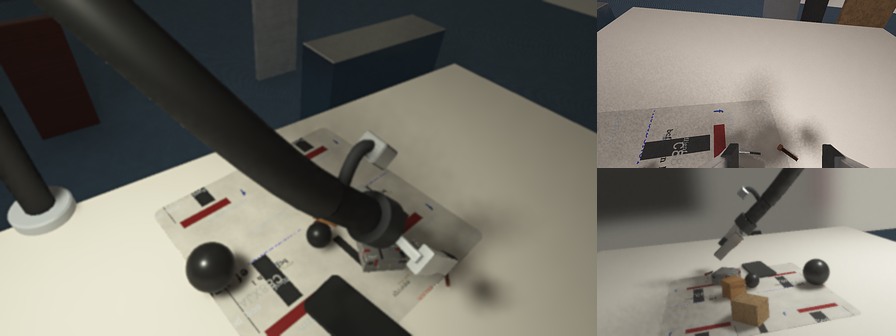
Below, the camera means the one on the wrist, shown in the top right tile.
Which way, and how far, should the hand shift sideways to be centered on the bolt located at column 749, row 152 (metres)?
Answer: left by 0.040 metres
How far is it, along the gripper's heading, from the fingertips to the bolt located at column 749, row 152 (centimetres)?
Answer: roughly 7.5 centimetres
